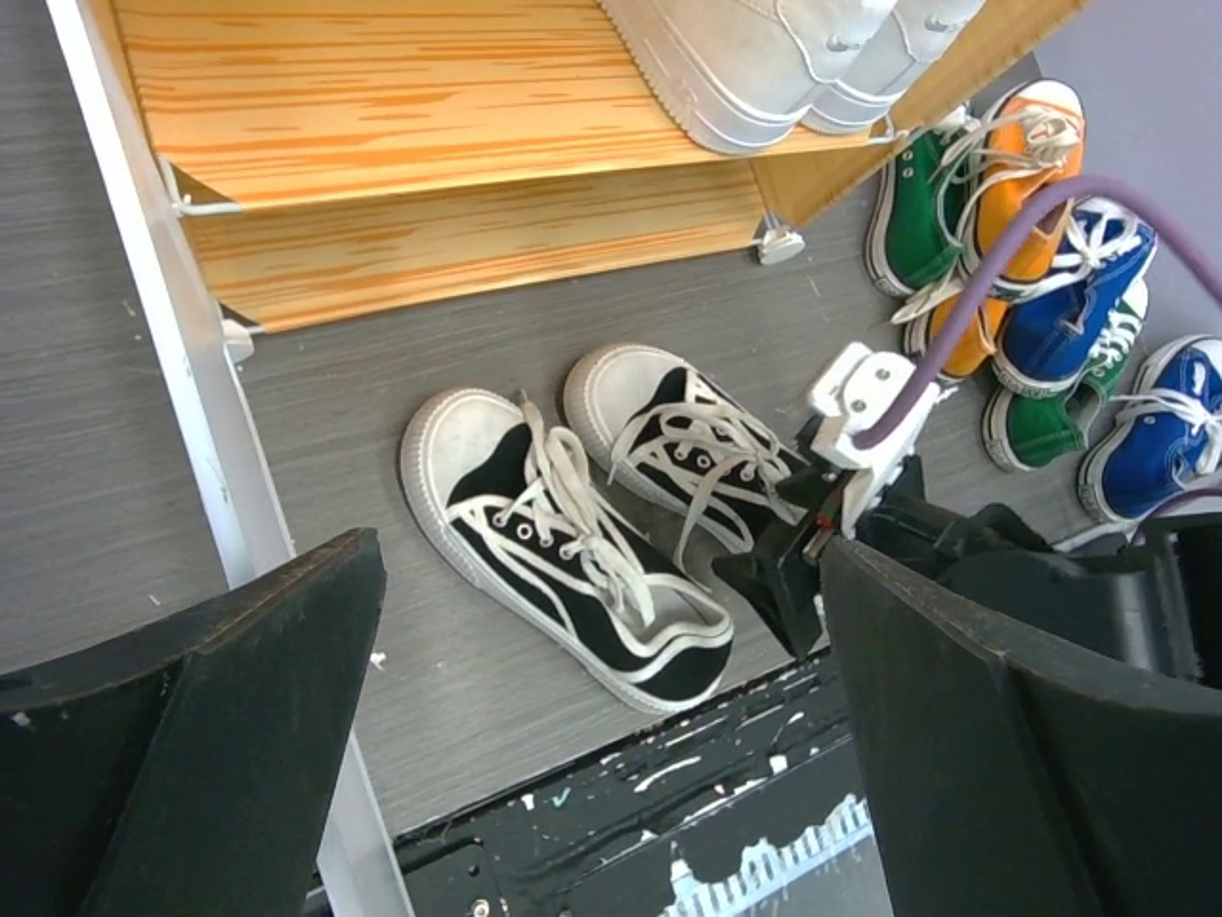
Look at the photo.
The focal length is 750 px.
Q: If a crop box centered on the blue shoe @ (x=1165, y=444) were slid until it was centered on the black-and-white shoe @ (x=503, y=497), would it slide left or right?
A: left
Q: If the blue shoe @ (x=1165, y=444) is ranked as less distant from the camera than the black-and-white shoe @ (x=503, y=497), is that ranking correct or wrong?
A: wrong
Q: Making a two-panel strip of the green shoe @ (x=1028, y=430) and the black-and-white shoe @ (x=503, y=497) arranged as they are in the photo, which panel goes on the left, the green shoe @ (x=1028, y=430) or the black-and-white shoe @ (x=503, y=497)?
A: the black-and-white shoe
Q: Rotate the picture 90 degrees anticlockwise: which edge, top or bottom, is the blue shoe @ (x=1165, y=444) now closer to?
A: top
